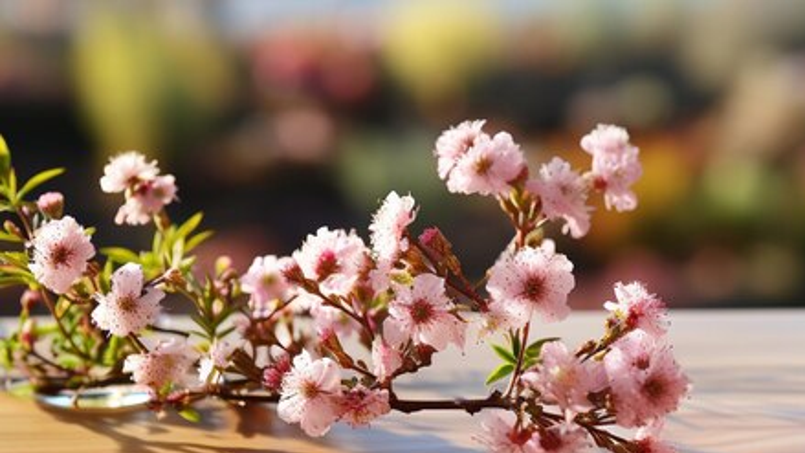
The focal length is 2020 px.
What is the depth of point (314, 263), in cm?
57.6
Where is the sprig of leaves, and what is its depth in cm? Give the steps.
Pixel: (516, 356)
Endpoints: (486, 376), (558, 338)
Span in the image = sqrt((558 - 486)^2 + (376 - 338)^2) = 81 px
Real span: about 2.3 cm
Depth = focal length * real span / span in the image = 2020 * 2.3 / 81 = 57.4 cm
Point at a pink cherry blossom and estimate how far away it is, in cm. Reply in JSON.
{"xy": [530, 446], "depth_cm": 54.2}
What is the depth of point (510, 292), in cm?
55.3
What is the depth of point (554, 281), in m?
0.55
